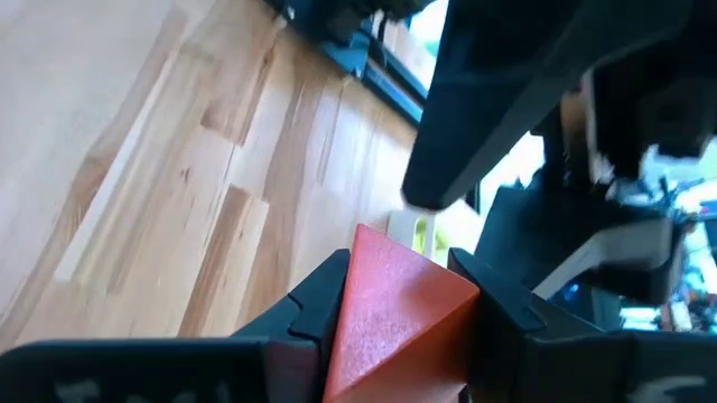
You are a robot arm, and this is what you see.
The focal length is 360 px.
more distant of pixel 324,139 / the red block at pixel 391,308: Pixel 324,139
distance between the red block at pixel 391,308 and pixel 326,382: 18 mm
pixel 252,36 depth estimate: 385 mm
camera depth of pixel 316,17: 422 mm
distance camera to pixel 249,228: 338 mm
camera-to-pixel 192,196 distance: 305 mm
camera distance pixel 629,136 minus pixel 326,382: 63 mm
